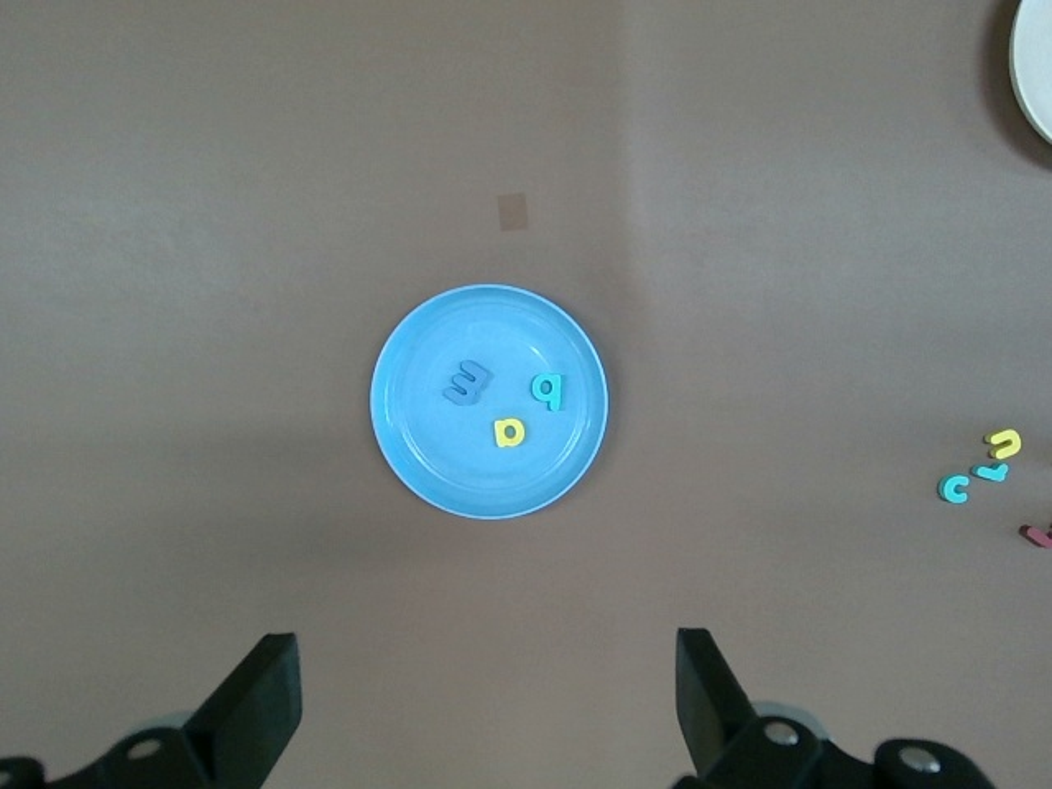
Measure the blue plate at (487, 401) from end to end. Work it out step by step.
True size ≈ 19.9 cm
Opposite edges: (370, 401), (607, 401)
Size in pixels = 607 − 370 = 237 px
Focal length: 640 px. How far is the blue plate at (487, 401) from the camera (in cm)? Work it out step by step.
Depth = focal length × true size / size in pixels = 640 × 19.9 / 237 = 53.7 cm
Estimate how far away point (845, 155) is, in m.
0.531
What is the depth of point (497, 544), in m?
0.571
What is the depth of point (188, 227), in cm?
53.9
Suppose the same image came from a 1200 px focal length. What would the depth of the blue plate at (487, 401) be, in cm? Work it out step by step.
Depth = focal length × true size / size in pixels = 1200 × 19.9 / 237 = 100.8 cm
